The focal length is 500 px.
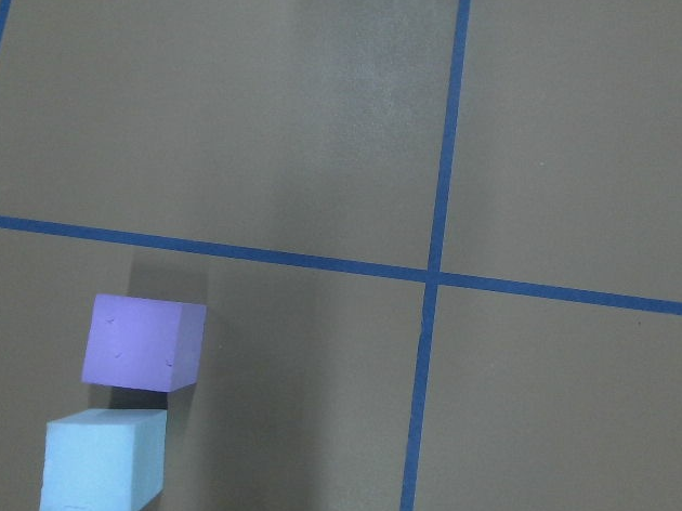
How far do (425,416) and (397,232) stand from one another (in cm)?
14.5

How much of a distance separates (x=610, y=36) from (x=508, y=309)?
24.9cm

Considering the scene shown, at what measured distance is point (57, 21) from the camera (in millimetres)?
434

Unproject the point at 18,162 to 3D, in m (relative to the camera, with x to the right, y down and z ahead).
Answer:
(-0.272, -0.078, 0.418)

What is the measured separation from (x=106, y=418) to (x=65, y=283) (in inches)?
4.78

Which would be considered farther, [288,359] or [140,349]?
[288,359]

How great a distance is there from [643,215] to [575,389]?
150 millimetres

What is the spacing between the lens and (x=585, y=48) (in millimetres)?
421

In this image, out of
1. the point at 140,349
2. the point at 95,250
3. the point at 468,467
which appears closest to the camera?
the point at 140,349

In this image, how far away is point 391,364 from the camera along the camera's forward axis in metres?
0.391

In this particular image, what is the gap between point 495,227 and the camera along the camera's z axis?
1.323 feet

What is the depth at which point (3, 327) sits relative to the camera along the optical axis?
402mm

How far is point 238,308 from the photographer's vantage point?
40.0 centimetres

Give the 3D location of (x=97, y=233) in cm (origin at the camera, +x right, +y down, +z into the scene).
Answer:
(-20.0, -1.8, 41.0)

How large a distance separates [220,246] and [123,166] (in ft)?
0.352

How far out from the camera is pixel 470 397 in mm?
387

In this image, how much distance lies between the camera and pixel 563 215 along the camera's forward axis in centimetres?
40.3

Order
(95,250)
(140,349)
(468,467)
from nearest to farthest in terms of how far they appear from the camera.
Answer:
(140,349) < (468,467) < (95,250)

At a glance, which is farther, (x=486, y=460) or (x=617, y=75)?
(x=617, y=75)

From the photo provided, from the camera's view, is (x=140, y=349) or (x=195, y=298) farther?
(x=195, y=298)

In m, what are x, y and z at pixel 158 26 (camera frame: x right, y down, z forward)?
(-0.158, -0.199, 0.431)

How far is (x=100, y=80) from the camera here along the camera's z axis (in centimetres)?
42.6

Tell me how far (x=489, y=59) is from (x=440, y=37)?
0.046m
